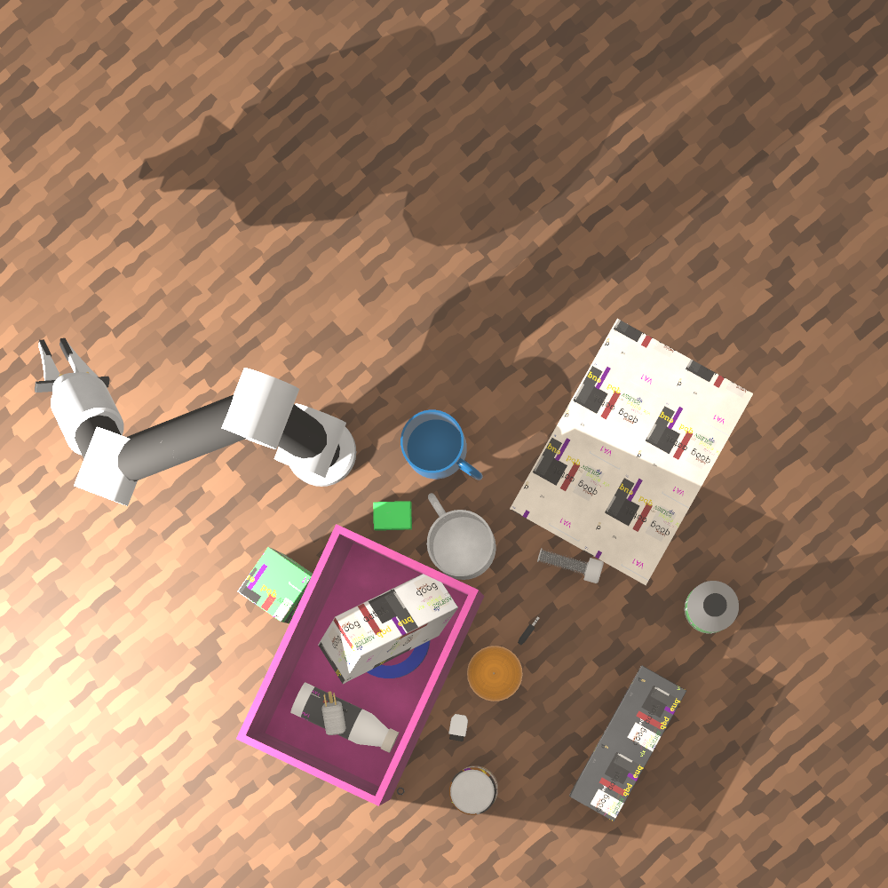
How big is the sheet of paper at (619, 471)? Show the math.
Real size ~ 29.4 cm
Edges: (578, 546), (684, 356)
Size in pixels = sqrt((684 - 578)**2 + (546 - 356)**2) = 218 px
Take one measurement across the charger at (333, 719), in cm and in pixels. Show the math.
Real size ~ 5.6 cm
Edges: (329, 692), (336, 734)
Size in pixels = sqrt((336 - 329)**2 + (734 - 692)**2) = 43 px
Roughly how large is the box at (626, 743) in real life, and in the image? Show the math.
Real size ~ 19.5 cm
Edges: (591, 808), (664, 677)
Size in pixels = sqrt((664 - 591)**2 + (808 - 677)**2) = 150 px
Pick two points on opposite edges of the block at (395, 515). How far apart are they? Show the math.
Real size ~ 5.0 cm
Edges: (374, 516), (411, 515)
Size in pixels = sqrt((411 - 374)**2 + (516 - 515)**2) = 37 px
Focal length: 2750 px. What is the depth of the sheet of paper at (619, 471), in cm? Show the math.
Distance = focal length * real size / size in pixels = 2750 * 29.4 / 218 = 370.9 cm
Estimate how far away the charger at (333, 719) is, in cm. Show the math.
Distance = focal length * real size / size in pixels = 2750 * 5.6 / 43 = 358.1 cm
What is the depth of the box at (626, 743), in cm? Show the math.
Distance = focal length * real size / size in pixels = 2750 * 19.5 / 150 = 357.5 cm
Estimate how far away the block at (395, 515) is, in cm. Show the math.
Distance = focal length * real size / size in pixels = 2750 * 5.0 / 37 = 371.6 cm
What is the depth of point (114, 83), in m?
3.794
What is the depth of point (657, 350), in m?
3.724
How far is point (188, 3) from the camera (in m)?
3.799
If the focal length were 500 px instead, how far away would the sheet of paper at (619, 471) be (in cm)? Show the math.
Distance = focal length * real size / size in pixels = 500 * 29.4 / 218 = 67.4 cm
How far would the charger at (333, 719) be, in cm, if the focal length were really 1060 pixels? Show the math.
Distance = focal length * real size / size in pixels = 1060 * 5.6 / 43 = 138.0 cm
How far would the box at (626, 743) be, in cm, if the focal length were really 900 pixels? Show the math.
Distance = focal length * real size / size in pixels = 900 * 19.5 / 150 = 117.0 cm
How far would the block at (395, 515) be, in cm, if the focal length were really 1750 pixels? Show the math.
Distance = focal length * real size / size in pixels = 1750 * 5.0 / 37 = 236.5 cm
